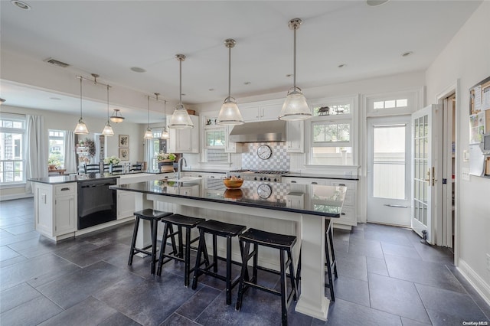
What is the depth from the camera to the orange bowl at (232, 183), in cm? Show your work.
Edge pixels: (223, 182), (243, 182)
Physical size across the view ≈ 22.6 cm
Size in pixels = 243 - 223 = 20 px
Focal length ≈ 220 px
Distance from the camera = focal length * physical size / size in pixels = 220 * 22.6 / 20 = 248.6 cm
